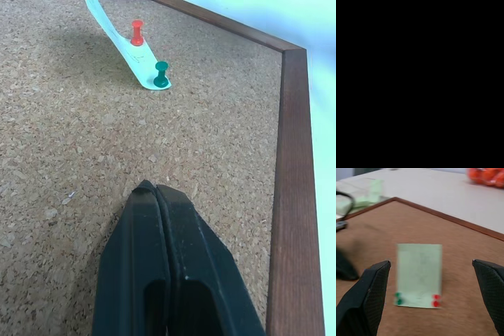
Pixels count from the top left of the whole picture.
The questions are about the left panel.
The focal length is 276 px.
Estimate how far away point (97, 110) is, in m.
0.126
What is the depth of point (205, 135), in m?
0.132
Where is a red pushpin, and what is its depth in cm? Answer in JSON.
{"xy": [137, 33], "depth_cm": 16.4}
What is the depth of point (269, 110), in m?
0.157
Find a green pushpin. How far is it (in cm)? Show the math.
Location: (161, 75)
Edges: (161, 61), (161, 87)
Size in pixels = 87 - 61 = 26 px
True size ≈ 1.3 cm
Distance = focal length × true size / size in pixels = 276 × 1.3 / 26 = 13.8 cm
